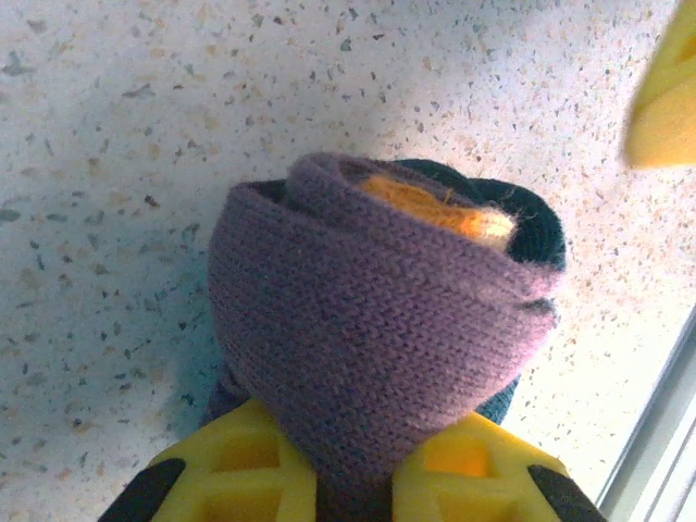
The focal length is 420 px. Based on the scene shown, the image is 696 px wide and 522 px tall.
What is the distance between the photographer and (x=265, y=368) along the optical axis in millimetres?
62

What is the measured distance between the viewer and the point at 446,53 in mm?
142

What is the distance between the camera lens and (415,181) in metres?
0.071

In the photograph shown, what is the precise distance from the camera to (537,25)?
16.0 cm

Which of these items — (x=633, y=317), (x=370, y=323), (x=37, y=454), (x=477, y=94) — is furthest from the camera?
(x=633, y=317)

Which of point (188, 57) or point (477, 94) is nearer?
point (188, 57)

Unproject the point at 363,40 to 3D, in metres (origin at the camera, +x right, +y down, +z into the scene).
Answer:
(0.005, -0.066, 0.127)

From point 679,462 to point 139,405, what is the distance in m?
0.288

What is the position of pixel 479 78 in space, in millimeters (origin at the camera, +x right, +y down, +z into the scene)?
(47, -64, 149)

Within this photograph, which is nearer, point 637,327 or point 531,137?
point 531,137

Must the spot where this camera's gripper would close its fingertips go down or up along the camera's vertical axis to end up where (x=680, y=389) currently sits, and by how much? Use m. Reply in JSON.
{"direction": "down", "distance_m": 0.038}

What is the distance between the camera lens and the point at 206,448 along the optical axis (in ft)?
0.216

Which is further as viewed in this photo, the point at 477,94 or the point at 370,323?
the point at 477,94

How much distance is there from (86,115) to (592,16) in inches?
7.54

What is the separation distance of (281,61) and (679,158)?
3.82 inches

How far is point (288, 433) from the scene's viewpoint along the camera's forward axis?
6.2 cm

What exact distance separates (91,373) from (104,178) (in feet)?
0.155

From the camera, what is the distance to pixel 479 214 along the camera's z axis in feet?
0.212

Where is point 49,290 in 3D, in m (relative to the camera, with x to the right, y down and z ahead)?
(-0.069, 0.007, 0.097)

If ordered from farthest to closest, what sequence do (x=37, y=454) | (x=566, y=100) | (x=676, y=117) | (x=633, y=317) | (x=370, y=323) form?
(x=633, y=317) → (x=566, y=100) → (x=37, y=454) → (x=676, y=117) → (x=370, y=323)

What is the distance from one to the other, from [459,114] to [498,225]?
93 millimetres

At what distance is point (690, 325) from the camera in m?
0.236

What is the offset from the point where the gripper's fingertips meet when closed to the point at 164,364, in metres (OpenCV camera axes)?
(-0.049, -0.007, 0.017)

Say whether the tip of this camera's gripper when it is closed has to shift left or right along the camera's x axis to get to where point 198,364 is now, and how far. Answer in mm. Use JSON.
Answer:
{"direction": "left", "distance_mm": 42}

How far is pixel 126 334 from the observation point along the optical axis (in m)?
0.105

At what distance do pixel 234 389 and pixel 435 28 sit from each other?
0.418ft

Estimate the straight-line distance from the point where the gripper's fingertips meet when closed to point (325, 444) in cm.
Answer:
3.7
